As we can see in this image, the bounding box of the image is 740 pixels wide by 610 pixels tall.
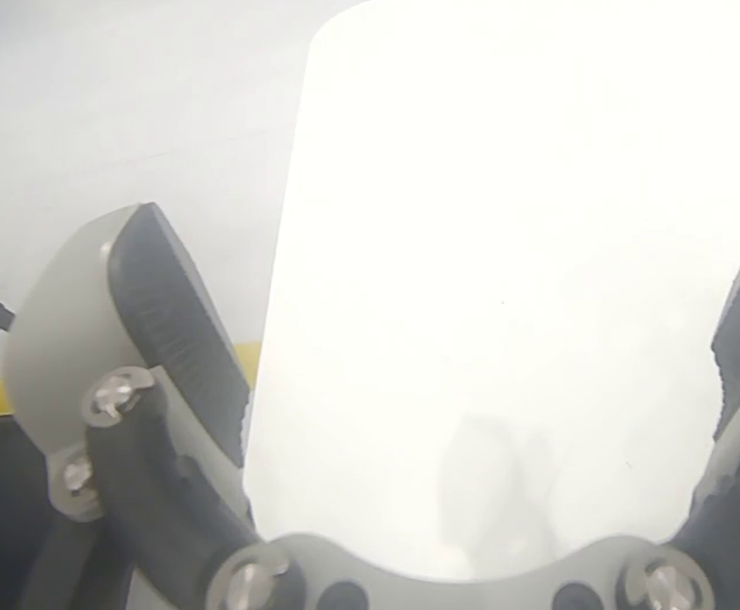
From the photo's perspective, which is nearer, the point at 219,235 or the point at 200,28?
the point at 219,235

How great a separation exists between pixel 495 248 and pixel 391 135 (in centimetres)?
11.8

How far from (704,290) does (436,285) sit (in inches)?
5.10

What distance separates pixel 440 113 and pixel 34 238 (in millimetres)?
1630

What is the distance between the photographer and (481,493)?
233mm

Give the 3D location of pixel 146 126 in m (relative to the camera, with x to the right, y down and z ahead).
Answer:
(-0.682, -0.544, 1.756)

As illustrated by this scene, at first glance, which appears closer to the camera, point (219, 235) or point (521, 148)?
point (521, 148)

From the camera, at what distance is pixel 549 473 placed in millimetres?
226

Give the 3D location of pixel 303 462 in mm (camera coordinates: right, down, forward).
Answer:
(-29, 70, 268)

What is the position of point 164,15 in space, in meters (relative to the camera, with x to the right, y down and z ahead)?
(-0.773, -1.072, 2.074)

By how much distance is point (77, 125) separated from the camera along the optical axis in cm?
187.7

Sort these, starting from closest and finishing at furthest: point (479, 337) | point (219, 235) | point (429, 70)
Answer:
point (479, 337), point (429, 70), point (219, 235)

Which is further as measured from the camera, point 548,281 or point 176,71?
point 176,71

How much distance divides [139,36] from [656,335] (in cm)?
228.3

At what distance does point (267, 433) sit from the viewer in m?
0.282

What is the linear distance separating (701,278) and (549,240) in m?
0.076

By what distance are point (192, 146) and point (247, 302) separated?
1.949ft

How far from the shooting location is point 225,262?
138.4 cm

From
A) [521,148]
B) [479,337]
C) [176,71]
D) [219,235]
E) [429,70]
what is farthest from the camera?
[176,71]

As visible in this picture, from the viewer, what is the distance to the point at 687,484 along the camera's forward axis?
0.671 ft

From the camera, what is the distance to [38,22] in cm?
240.1

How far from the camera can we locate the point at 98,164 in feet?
5.682

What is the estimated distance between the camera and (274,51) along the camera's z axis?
173.4cm
